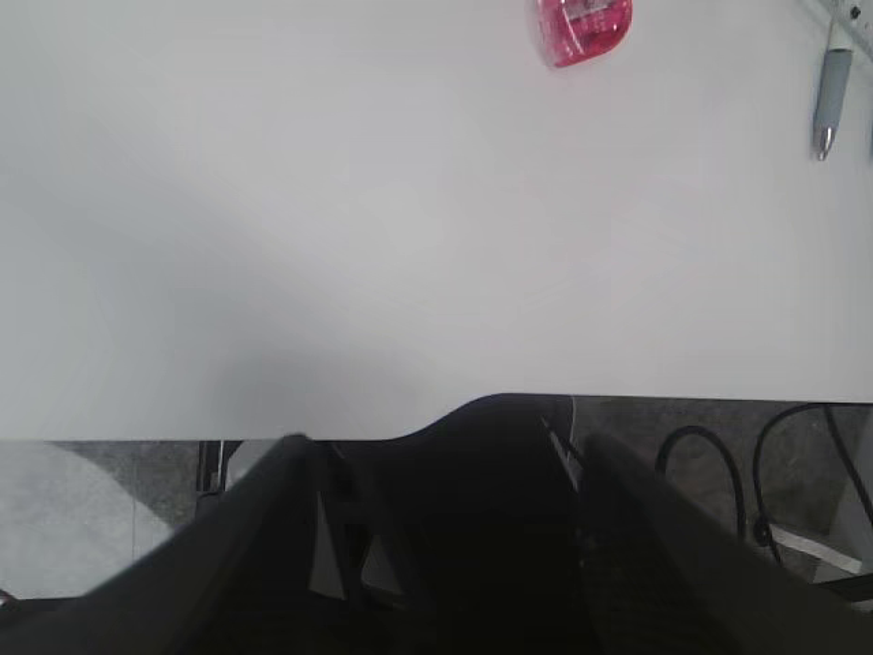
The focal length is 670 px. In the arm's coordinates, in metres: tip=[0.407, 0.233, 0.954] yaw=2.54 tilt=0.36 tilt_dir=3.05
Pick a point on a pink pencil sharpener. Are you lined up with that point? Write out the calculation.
Pink pencil sharpener: at (580, 30)
Going straight down, the gripper lands at: (312, 300)
Gap right in the image ≈ 0.117 m
Gap up in the image ≈ 0.116 m
Image right, in the arm's axes = (cos(yaw), sin(yaw)) = (cos(2.54), sin(2.54)) = (-0.824, 0.566)
Image up, in the arm's axes = (-sin(yaw), cos(yaw)) = (-0.566, -0.824)
Move = gap right × image right + gap up × image up = 0.117 × (-0.824, 0.566) + 0.116 × (-0.566, -0.824) = (-0.162, -0.029) m
Goal = tip + move = (0.407, 0.233) + (-0.162, -0.029) = (0.245, 0.204) m
Distance to move = √((-0.162)² + (-0.029)²) = 0.165 m
Lined up (within 0.02 m)? 0.165 ≥ 0.02, so no
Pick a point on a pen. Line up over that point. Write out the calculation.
Pen: at (838, 57)
Going straight down, the gripper lands at: (312, 300)
Gap right in the image ≈ 0.272 m
Gap up in the image ≈ 0.114 m
Image right, in the arm's axes = (cos(yaw), sin(yaw)) = (cos(2.54), sin(2.54)) = (-0.824, 0.566)
Image up, in the arm's axes = (-sin(yaw), cos(yaw)) = (-0.566, -0.824)
Move = gap right × image right + gap up × image up = 0.272 × (-0.824, 0.566) + 0.114 × (-0.566, -0.824) = (-0.289, 0.060) m
Goal = tip + move = (0.407, 0.233) + (-0.289, 0.060) = (0.118, 0.293) m
Distance to move = √((-0.289)² + 0.060²) = 0.295 m
Lined up before moving (within 0.02 m)? 0.295 ≥ 0.02, so no
